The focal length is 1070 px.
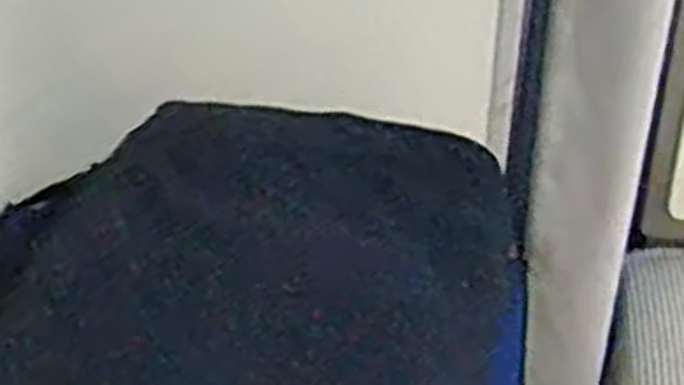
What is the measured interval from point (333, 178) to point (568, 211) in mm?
444

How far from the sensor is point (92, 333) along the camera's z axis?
36.90 inches

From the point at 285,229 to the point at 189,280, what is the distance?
0.117m

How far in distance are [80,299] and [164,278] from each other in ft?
0.265

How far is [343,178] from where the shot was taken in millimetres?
1121

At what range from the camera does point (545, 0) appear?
52.49 inches

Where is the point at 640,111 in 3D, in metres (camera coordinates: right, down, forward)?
(0.389, -0.107, 1.366)

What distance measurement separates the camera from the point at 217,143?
1.109 metres

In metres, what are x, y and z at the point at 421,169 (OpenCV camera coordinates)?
(0.085, -0.024, 1.147)

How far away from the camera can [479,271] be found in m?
1.149

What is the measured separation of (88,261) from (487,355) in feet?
1.421

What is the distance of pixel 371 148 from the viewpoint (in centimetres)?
114.6

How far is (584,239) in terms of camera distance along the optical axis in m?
1.448

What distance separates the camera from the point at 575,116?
138.9cm

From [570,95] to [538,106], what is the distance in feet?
0.142

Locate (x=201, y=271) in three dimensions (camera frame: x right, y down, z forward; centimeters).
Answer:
(-12.9, 7.5, 101.9)

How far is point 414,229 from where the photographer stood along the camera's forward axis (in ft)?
3.674
